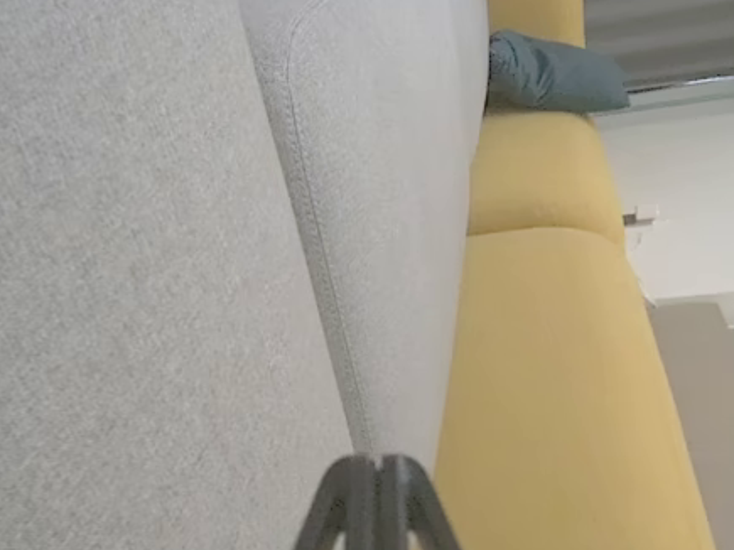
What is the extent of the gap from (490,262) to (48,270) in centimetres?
144.4

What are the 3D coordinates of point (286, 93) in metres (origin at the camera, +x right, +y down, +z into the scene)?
(-0.058, -0.127, 0.615)

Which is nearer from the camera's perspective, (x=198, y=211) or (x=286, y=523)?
(x=198, y=211)

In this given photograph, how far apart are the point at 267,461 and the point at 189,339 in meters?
0.075

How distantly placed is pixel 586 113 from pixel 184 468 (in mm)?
2437

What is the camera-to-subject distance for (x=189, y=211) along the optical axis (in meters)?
0.296

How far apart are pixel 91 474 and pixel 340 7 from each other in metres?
0.626

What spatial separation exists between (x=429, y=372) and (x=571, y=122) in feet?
5.564

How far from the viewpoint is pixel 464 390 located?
1.214 m

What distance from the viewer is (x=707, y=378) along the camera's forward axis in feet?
5.592

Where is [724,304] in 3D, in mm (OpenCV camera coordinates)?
(870, 72, 2007)

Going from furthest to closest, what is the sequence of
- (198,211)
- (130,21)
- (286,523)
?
(286,523) > (198,211) > (130,21)

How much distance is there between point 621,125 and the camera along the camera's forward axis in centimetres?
331.4

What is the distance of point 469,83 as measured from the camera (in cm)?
182.1

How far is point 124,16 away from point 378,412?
50.2cm

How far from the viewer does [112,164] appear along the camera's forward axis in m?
0.248

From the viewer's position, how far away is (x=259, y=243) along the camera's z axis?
367 mm

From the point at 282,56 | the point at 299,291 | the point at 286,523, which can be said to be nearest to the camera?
the point at 286,523

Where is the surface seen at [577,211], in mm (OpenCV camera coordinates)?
(454, -133, 1815)

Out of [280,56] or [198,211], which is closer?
[198,211]

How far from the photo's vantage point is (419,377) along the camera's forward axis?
826 millimetres

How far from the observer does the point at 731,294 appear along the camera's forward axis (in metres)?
2.003
